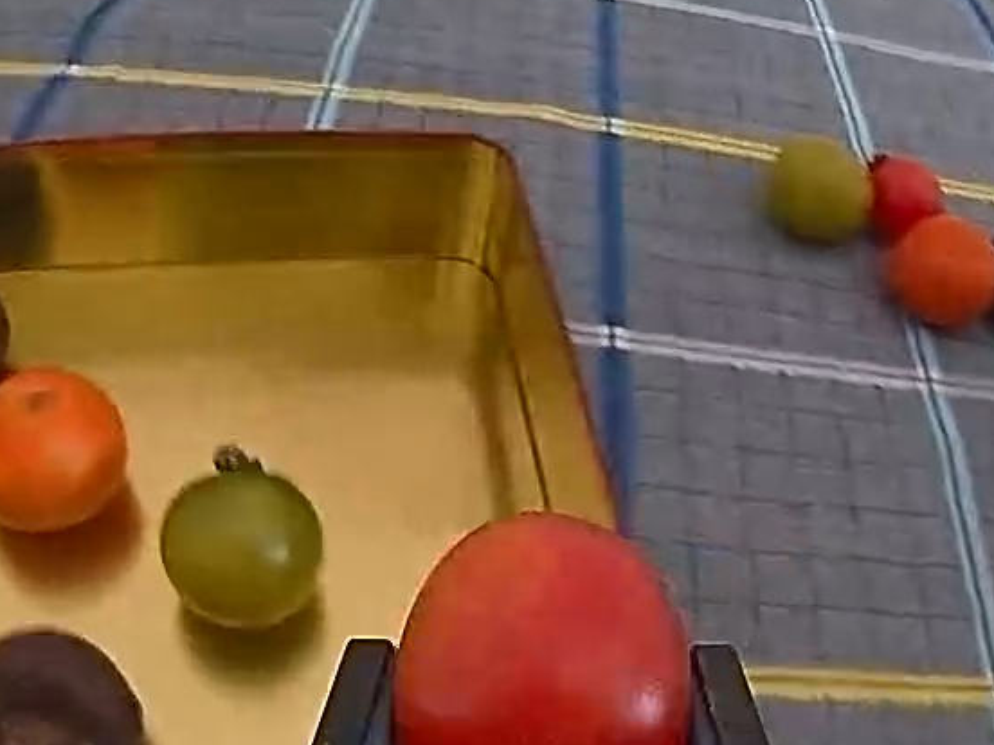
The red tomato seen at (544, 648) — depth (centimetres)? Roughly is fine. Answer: Roughly 10 centimetres from the viewpoint.
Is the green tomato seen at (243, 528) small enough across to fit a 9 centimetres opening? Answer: yes
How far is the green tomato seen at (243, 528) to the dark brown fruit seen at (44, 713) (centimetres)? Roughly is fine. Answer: That's roughly 6 centimetres.
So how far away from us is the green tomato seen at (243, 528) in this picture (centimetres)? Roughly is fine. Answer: Estimated at 23 centimetres.
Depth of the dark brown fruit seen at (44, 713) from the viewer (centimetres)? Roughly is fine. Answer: Looks like 20 centimetres.
